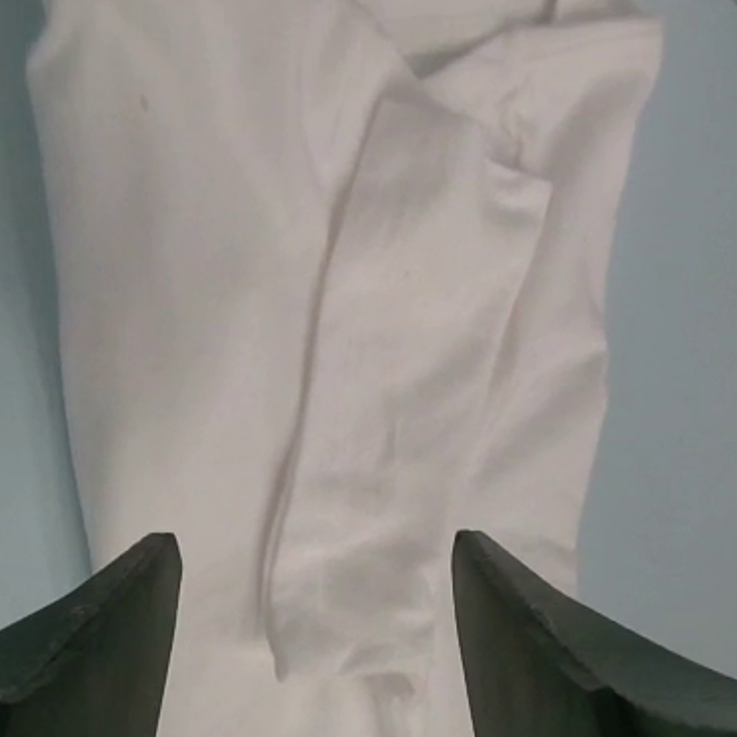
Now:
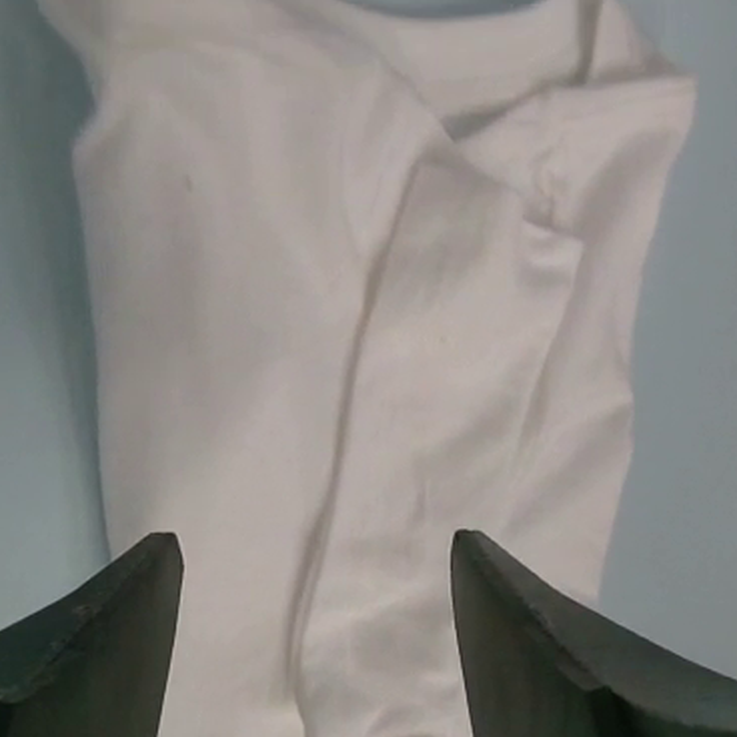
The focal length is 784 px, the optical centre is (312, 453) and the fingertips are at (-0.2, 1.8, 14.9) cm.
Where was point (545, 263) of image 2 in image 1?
[513, 203]
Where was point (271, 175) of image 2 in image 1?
[230, 101]
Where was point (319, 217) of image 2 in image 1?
[278, 145]
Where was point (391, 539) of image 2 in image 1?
[361, 477]
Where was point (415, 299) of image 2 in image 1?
[379, 232]
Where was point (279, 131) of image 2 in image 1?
[237, 57]
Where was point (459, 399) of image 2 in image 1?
[427, 338]
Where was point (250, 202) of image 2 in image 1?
[208, 128]
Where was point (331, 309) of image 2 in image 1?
[293, 241]
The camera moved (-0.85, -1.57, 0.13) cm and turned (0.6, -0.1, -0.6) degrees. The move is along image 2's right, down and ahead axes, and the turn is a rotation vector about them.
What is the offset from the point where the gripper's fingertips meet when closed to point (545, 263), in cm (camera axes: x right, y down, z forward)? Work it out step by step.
Match in image 1: (513, 203)
Lens distortion: small
With the camera's turn undone = (513, 203) rotated by (-0.6, 0.1, 0.6) degrees = (516, 214)
Shift in y = 214 - 263 = -49 px
Pixels from centre = 214 - 453 = -239 px
Depth = (focal length * move down - pixels from centre * move ahead) / shift = (784 * (-1.57) - (-239) * 0.13) / (-49) = (-1230.88 - (-31.07)) / (-49) = -1199.81 / (-49) = 24.5 cm
Right of the camera = (x - centre x) * depth / focal length = (545 - 312) * 24.5 / 784 = 7.3 cm
Down from the camera = (y - centre y) * depth / focal length = (263 - 453) * 24.5 / 784 = -5.9 cm
Offset = (right, down, depth) - fingertips = (7.3, -5.9, 24.5) - (-0.2, 1.8, 14.9) = (7.5, -7.7, 9.6) cm
Would closing now pinch that exact spot? no
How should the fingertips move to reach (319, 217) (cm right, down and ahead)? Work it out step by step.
Match in image 1: (278, 145)
Lens distortion: small
With the camera's turn undone = (278, 145) rotated by (-0.6, 0.1, 0.6) degrees = (283, 154)
Shift in y = 154 - 217 = -63 px
Pixels from centre = 154 - 453 = -299 px
Depth = (focal length * move down - pixels from centre * move ahead) / shift = (784 * (-1.57) - (-299) * 0.13) / (-63) = (-1230.88 - (-38.87)) / (-63) = -1192.01 / (-63) = 18.9 cm
Right of the camera = (x - centre x) * depth / focal length = (319 - 312) * 18.9 / 784 = 0.2 cm
Down from the camera = (y - centre y) * depth / focal length = (217 - 453) * 18.9 / 784 = -5.7 cm
Offset = (right, down, depth) - fingertips = (0.2, -5.7, 18.9) - (-0.2, 1.8, 14.9) = (0.4, -7.5, 4.0) cm
Would closing now pinch that exact spot? no
